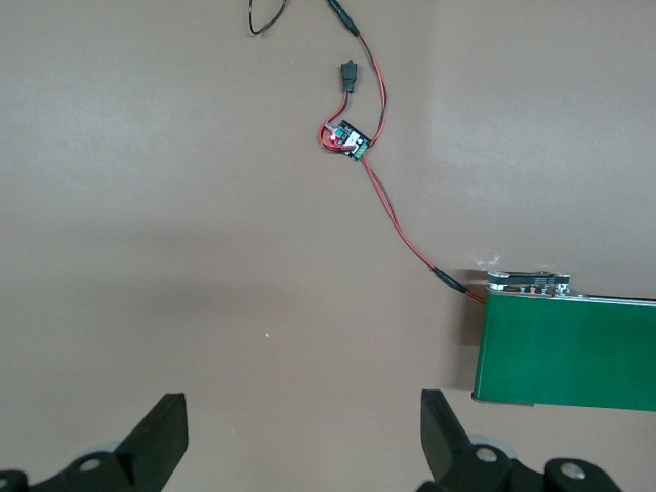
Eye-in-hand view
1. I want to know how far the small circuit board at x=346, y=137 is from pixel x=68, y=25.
Around 40.2 cm.
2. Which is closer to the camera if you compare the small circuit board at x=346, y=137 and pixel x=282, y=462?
The small circuit board at x=346, y=137.
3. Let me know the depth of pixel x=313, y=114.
Around 54.4 cm.
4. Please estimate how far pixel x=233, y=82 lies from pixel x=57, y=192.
Around 29.7 cm.
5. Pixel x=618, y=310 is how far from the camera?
Around 51.5 cm.
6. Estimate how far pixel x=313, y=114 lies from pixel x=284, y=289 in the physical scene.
Around 25.2 cm.
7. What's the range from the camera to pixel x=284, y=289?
Around 58.6 cm.
